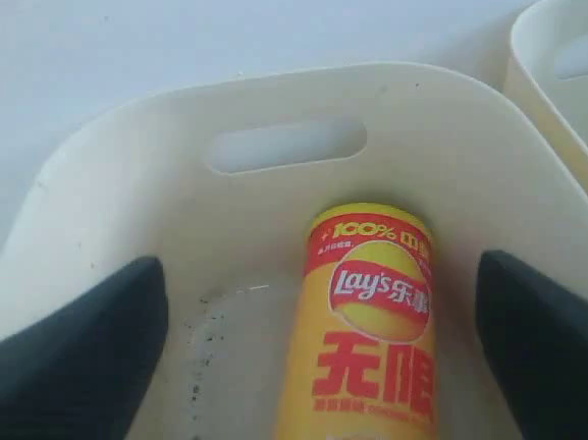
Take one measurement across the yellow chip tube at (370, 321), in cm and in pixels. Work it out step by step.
Actual span ≈ 5.7 cm
Opposite edges: (296, 321), (433, 321)
Apparent span = 433 - 296 = 137 px
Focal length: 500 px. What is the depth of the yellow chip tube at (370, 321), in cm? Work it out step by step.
Distance = focal length × actual span / apparent span = 500 × 5.7 / 137 = 20.8 cm
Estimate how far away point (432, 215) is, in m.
0.247
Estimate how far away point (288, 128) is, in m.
0.252
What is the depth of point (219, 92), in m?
0.221
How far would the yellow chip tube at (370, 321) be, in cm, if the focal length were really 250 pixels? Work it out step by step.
Distance = focal length × actual span / apparent span = 250 × 5.7 / 137 = 10.4 cm
